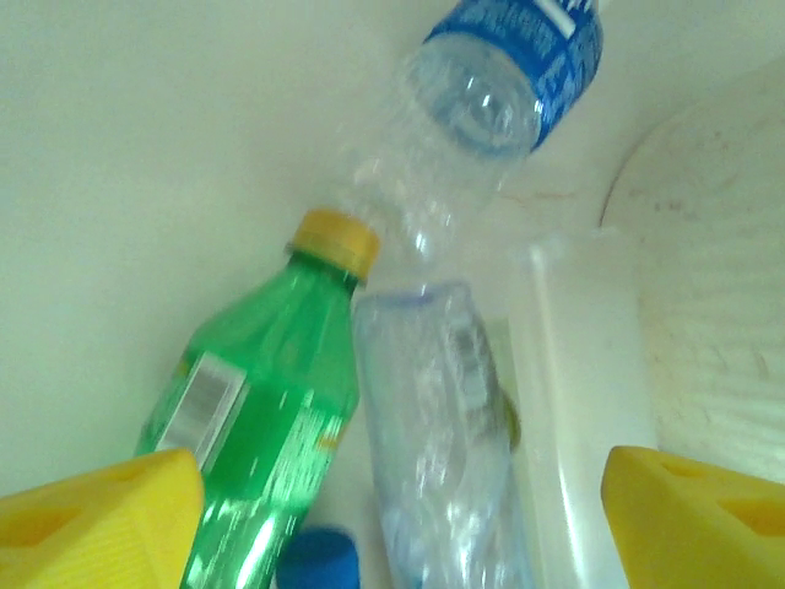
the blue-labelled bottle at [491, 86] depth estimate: 16.5cm
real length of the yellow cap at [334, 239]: 2.9cm
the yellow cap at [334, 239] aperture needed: 1.8cm
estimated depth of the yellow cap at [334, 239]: 16.4cm
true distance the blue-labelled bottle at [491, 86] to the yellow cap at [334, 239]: 7.6cm
